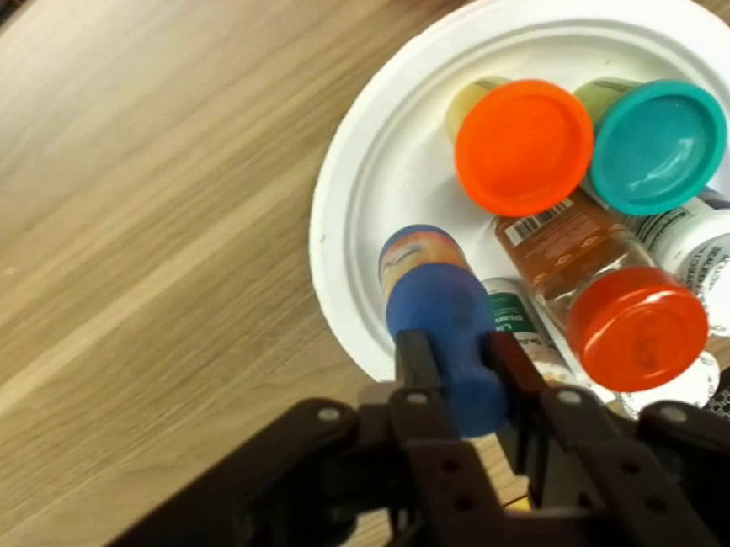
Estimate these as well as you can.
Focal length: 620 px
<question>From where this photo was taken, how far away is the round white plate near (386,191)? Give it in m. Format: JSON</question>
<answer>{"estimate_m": 0.291}</answer>
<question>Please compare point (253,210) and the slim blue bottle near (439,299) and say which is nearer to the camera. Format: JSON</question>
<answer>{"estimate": "slim blue bottle near (439,299)"}</answer>
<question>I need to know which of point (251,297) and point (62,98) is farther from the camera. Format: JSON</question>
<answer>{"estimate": "point (251,297)"}</answer>
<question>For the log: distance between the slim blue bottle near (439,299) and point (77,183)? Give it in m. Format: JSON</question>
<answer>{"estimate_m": 0.197}</answer>
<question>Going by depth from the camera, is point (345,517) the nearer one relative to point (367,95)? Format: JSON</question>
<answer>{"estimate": true}</answer>
